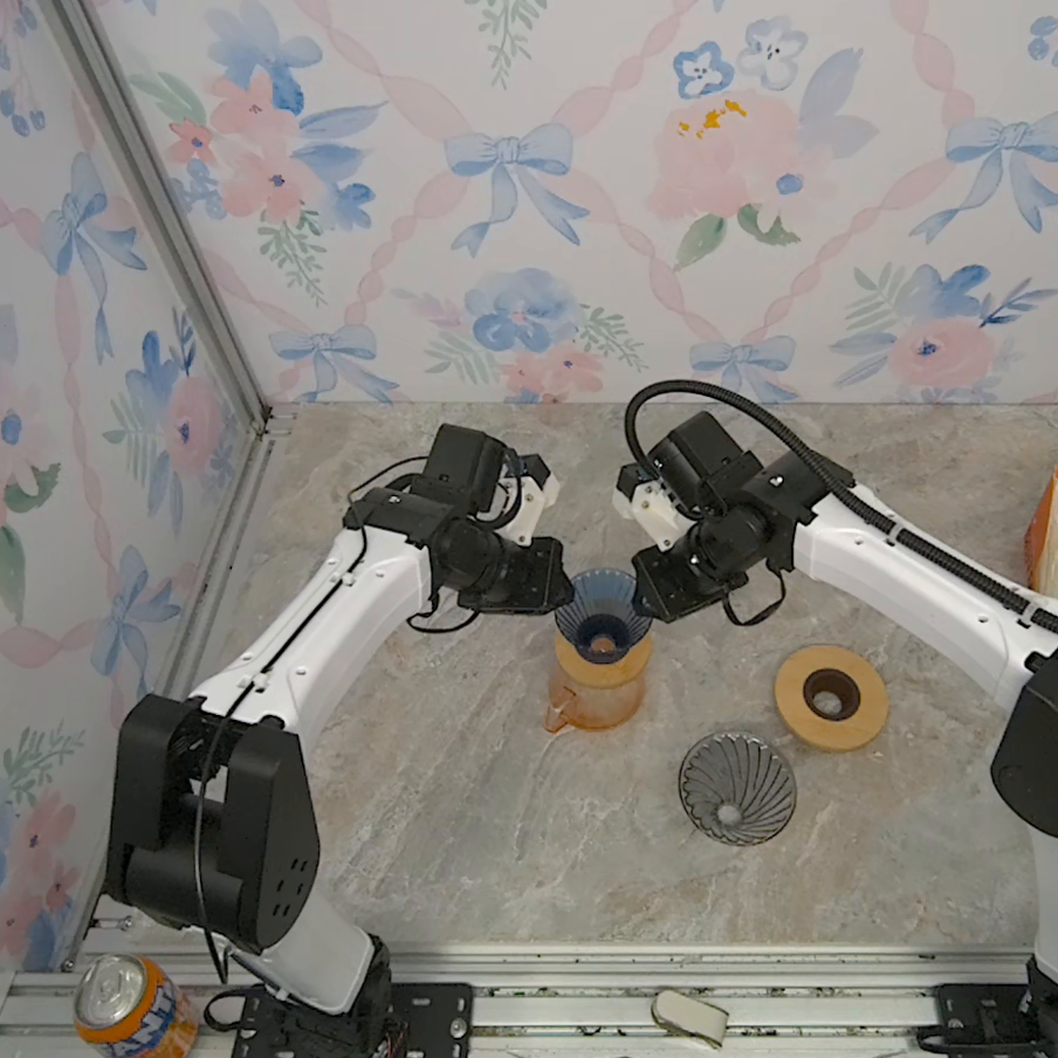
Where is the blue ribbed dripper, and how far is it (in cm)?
(602, 624), 89.8 cm
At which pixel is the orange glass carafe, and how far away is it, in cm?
(586, 698), 93.8 cm
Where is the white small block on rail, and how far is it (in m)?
(693, 1015), 0.741 m
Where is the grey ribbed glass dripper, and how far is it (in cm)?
(736, 788), 85.7 cm
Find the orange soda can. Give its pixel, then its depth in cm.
(129, 1007), 66.8 cm
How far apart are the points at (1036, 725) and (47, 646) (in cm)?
84.6
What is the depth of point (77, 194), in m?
0.874
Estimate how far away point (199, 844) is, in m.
0.459
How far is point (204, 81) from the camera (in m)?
0.911
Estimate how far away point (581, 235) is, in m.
1.065
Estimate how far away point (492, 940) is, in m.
0.805
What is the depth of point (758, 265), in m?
1.091
